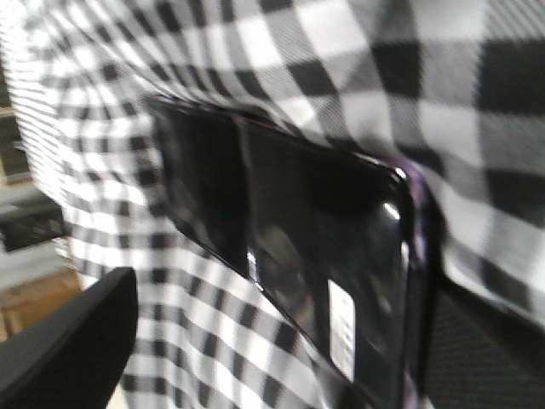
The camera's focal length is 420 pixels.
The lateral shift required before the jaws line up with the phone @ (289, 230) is 0.005 metres to the right.
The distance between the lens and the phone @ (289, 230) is 0.137 metres.
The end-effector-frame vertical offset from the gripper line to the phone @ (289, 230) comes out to 0.010 metres up.
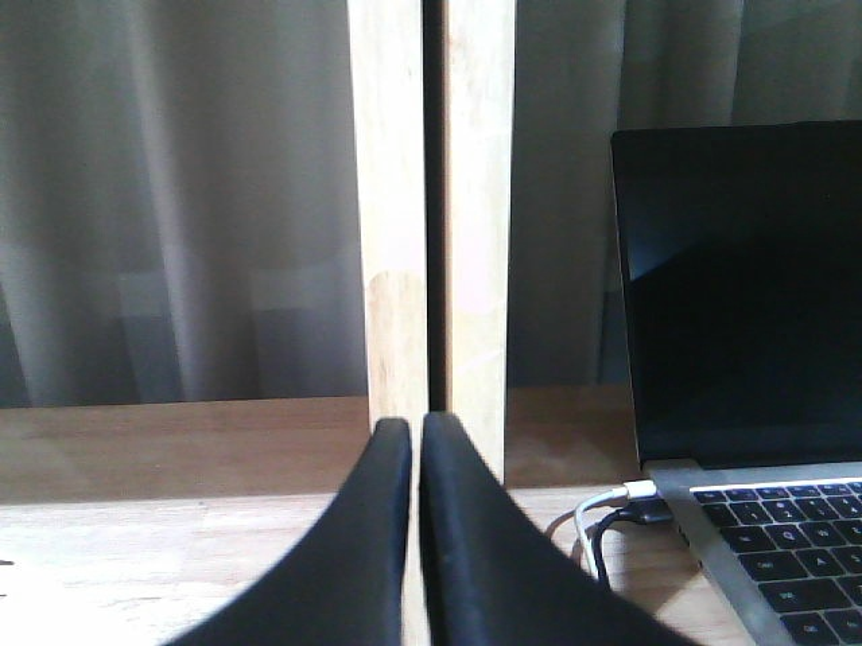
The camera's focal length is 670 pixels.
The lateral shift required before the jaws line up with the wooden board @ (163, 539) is 0.141 metres to the left.
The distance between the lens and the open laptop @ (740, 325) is 0.428 metres.
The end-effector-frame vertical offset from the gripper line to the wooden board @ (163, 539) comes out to 0.199 metres down.
